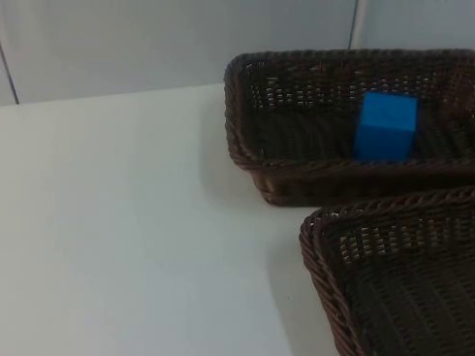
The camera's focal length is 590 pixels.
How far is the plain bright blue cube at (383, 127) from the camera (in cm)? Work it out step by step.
Real size ≈ 5.0 cm
Edges: (358, 125), (413, 131)
Size in the image = √((413 − 358)² + (131 − 125)²) = 55 px
Distance from the camera = focal length × real size / size in the image = 590 × 5.0 / 55 = 53.6 cm
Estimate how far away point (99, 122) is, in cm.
67.0
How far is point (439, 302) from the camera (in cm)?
48.5
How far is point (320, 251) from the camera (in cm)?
45.3
